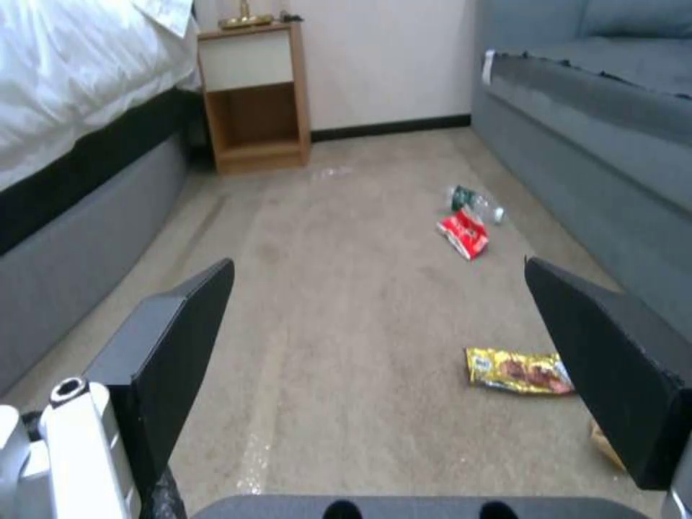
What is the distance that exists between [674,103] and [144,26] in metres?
1.335

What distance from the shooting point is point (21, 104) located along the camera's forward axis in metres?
0.668

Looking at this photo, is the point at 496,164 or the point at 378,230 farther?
the point at 496,164

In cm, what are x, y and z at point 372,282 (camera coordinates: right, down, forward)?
(5.7, 3.5, 86.1)

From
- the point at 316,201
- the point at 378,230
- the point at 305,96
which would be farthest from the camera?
the point at 305,96

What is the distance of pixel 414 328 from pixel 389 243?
0.309m

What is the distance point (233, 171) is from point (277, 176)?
0.236m

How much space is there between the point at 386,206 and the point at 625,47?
2.576ft

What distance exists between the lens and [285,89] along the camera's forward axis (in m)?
1.727

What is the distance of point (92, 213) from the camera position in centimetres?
88.6

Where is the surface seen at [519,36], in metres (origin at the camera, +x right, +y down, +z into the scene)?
(0.731, -0.728, 1.506)

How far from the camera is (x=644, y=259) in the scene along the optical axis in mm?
666

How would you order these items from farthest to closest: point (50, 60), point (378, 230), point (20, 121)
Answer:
point (378, 230)
point (50, 60)
point (20, 121)

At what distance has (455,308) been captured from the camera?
2.486ft

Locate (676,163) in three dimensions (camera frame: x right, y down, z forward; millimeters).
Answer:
(542, -123, 582)

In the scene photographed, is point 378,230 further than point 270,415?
Yes

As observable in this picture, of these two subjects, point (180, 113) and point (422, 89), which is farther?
point (422, 89)

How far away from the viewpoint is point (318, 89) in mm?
1773

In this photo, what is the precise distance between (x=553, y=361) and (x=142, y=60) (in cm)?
122.6

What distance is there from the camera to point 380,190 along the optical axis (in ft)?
4.250

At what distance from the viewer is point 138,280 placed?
0.965 meters

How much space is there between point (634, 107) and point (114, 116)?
121.9cm

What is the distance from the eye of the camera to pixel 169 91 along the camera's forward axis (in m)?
1.321
